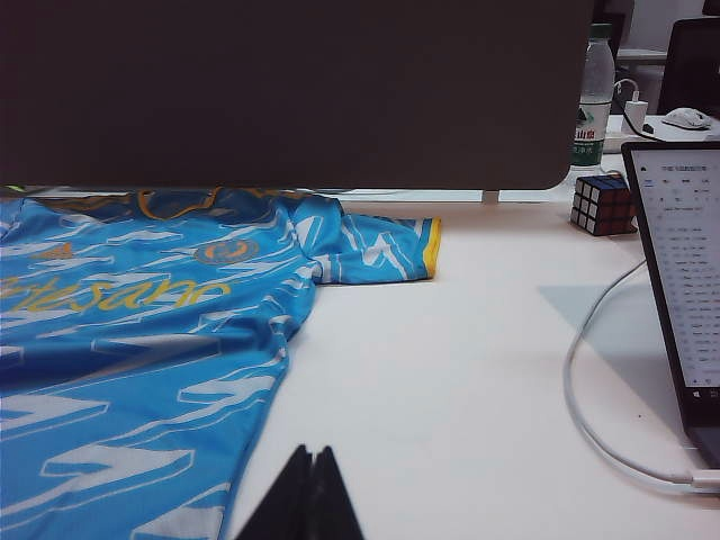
Q: Should I tell a person facing the camera to turn to their left from the jersey at [136, 339] to find the open laptop at [681, 282]?
A: yes
Q: To swap the places of the open laptop at [681, 282] and the jersey at [136, 339], which way in the image must the open laptop at [681, 282] move, right or left?
A: left
